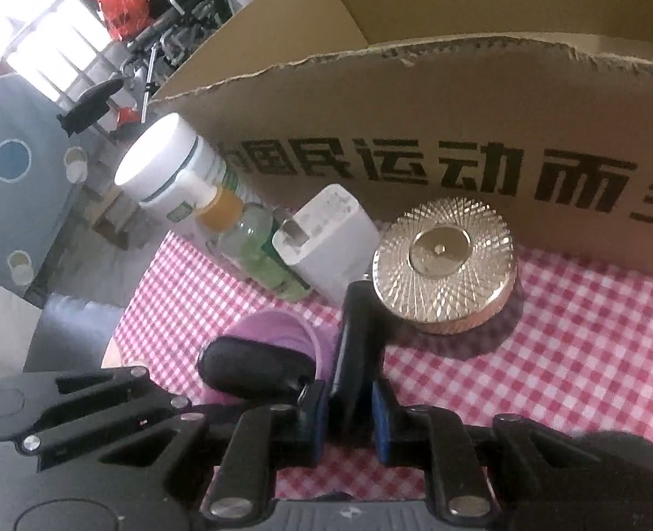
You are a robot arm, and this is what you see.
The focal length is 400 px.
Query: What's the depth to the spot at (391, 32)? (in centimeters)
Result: Estimated at 33.1 cm.
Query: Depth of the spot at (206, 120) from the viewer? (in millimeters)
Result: Its depth is about 210 mm.
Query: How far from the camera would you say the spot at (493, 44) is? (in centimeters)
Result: 9.2 cm or so.
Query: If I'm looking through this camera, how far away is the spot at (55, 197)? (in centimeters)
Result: 170.6 cm from the camera.
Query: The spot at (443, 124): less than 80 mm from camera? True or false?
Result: False
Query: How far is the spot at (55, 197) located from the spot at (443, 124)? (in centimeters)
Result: Somewhere around 213.1 cm.
